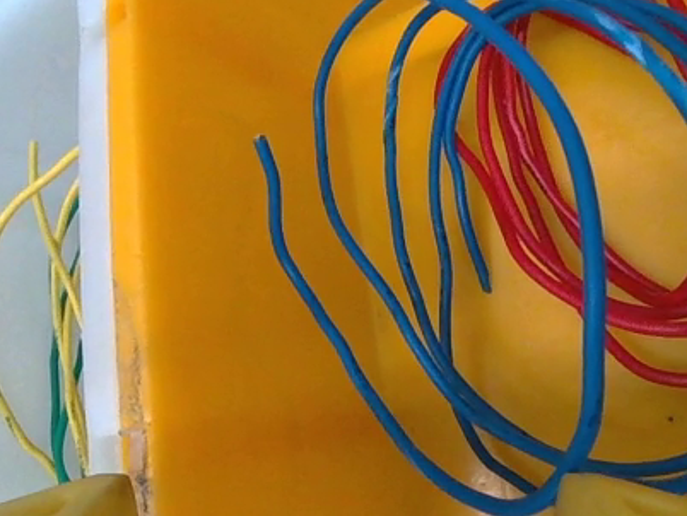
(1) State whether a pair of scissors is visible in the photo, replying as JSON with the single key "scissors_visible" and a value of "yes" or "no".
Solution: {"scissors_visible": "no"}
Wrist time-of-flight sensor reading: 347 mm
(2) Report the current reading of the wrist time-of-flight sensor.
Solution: 347 mm
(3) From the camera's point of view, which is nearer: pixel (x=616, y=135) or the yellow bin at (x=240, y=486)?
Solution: I'd say the yellow bin at (x=240, y=486).
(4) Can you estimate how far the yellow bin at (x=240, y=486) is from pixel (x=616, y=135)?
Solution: About 11.0 cm.
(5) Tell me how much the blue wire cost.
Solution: The photo can't show what the blue wire cost.
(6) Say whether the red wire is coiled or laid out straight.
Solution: Coiled
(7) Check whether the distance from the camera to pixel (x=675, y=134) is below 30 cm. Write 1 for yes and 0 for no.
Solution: 1
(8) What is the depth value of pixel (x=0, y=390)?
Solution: It's roughly 21.2 cm from the lens.
